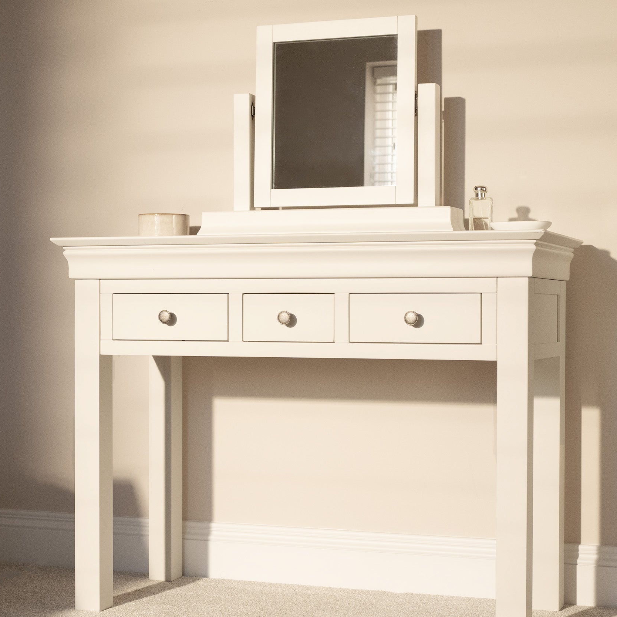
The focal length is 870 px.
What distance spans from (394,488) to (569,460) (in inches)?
18.3

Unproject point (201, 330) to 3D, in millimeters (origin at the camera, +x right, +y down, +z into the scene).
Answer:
(-248, 51, 2013)

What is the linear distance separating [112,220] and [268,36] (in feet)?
2.28

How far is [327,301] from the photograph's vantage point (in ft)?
6.33

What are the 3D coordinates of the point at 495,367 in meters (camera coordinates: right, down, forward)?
(0.49, 0.15, 2.27)

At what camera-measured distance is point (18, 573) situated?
2454mm

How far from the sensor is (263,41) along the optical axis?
7.72 feet

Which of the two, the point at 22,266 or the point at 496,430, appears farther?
the point at 22,266

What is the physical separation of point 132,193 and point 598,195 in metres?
1.29

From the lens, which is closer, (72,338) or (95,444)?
(95,444)

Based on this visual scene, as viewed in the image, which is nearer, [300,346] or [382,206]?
[300,346]

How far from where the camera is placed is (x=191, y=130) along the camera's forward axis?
250 centimetres

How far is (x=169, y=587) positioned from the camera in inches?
90.8

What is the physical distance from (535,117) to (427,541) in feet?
3.75

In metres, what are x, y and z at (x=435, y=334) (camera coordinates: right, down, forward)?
(0.27, 0.05, 1.85)

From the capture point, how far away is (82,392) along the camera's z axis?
6.96ft

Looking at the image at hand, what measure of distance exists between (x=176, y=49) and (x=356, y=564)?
1528mm

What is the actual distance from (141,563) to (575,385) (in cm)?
131

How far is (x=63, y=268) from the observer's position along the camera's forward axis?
2.59 metres

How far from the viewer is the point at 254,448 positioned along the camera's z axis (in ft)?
8.00

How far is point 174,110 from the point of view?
2517 millimetres
